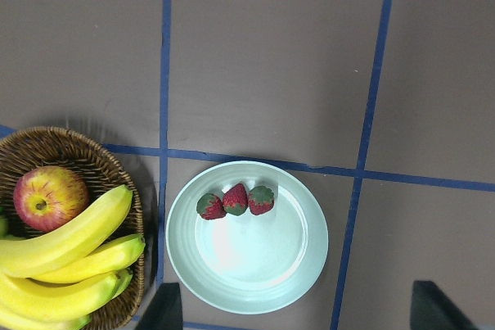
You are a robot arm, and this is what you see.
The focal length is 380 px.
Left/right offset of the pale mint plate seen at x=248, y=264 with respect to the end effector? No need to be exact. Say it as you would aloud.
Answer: Forty-four millimetres left
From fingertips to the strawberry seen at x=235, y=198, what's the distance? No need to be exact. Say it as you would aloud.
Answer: Two hundred eighty-eight millimetres
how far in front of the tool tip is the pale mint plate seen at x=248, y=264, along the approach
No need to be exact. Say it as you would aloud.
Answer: Three hundred twelve millimetres
